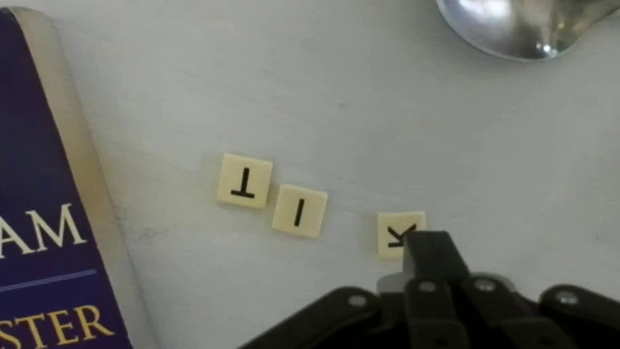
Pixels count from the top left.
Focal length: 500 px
<question>Tell me how far into the scene pixel <180, 137> sits, measured from the camera. (in m)</question>
<answer>0.190</answer>
<question>From the camera, how far is pixel <191, 156>, in m?</question>
<answer>0.192</answer>
<question>Please give distance of pixel <549, 41> from pixel <518, 287>. (in m)</question>
<answer>0.098</answer>
<question>Between pixel <180, 137> and pixel <191, 156>, what's the distance, in m?</question>
<answer>0.008</answer>
